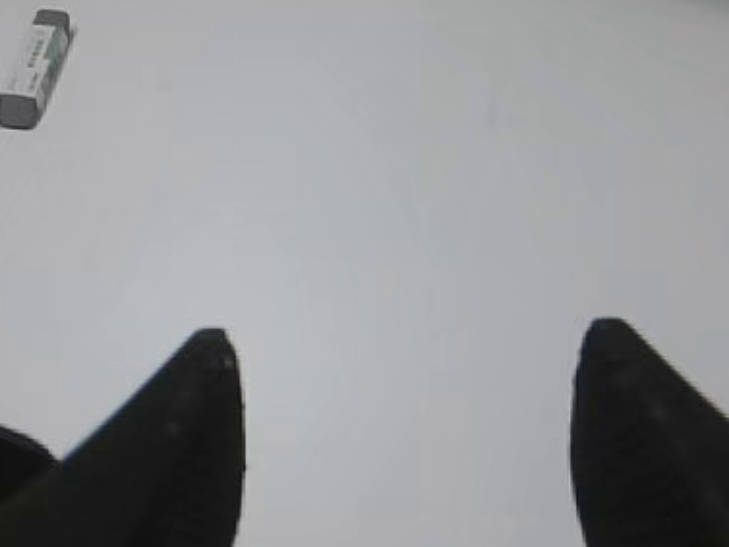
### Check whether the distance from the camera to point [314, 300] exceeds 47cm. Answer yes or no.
No.

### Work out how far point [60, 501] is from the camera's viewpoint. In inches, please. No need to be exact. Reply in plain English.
The depth of point [60, 501] is 3in.

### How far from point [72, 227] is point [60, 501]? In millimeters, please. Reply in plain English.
Point [60, 501] and point [72, 227] are 319mm apart.

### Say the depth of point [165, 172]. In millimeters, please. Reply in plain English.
Point [165, 172] appears at a camera distance of 400mm.

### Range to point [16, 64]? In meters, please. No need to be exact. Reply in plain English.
Point [16, 64] appears at a camera distance of 0.42m.

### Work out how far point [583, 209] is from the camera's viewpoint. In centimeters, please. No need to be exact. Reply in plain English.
Point [583, 209] sits 39cm from the camera.

